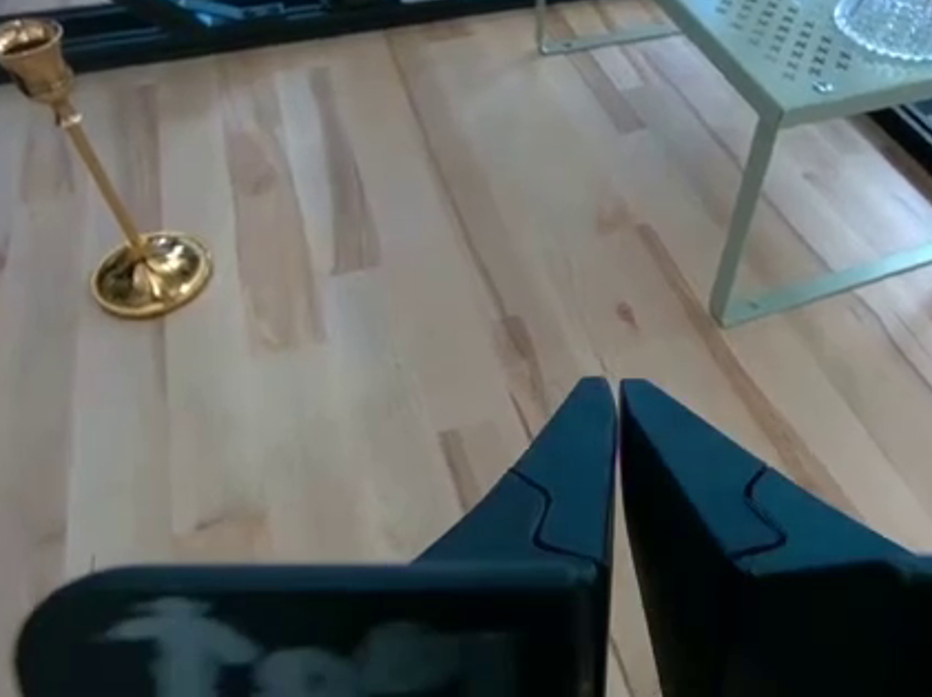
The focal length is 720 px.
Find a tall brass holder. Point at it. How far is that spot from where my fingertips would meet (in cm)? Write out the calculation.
Where the fingertips would meet: at (631, 417), depth ≈ 10.9 cm
Tall brass holder: at (153, 273), depth ≈ 42.4 cm
Forward = object depth - fingertip depth = 42.4 - 10.9 = 31.5 cm
Right of the fingertips ≈ -25.1 cm
Down from the fingertips ≈ -3.1 cm
Total distance = √(forward² + right² + down²) = √(31.5² + (-25.1)² + (-3.1)²) = 40.4 cm
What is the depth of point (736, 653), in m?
0.062
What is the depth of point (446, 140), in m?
0.541
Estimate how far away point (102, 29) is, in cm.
58.7
